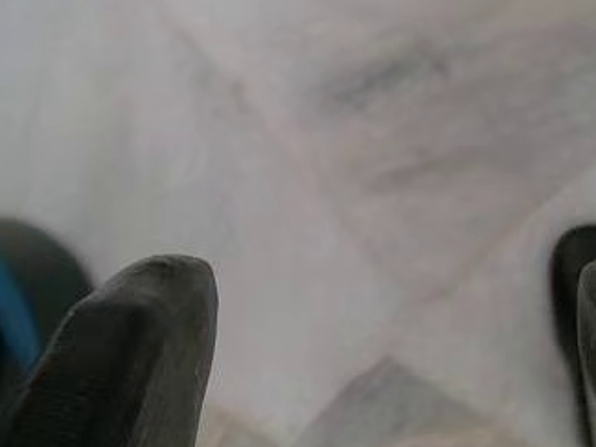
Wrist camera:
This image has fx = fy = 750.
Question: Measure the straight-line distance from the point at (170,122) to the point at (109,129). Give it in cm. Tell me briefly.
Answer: About 6.0 centimetres.

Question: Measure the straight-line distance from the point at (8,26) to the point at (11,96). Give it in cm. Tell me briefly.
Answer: About 6.4 centimetres.

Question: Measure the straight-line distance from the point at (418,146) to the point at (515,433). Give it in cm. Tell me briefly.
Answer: About 25.3 centimetres.

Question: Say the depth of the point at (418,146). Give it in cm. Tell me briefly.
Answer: About 60.8 centimetres from the camera.

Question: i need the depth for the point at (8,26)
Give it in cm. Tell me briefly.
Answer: Looks like 70.4 centimetres.

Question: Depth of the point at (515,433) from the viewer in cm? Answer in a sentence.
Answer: I'd estimate 60.9 centimetres.

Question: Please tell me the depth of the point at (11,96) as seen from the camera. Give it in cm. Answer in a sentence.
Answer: I'd say 70.9 centimetres.

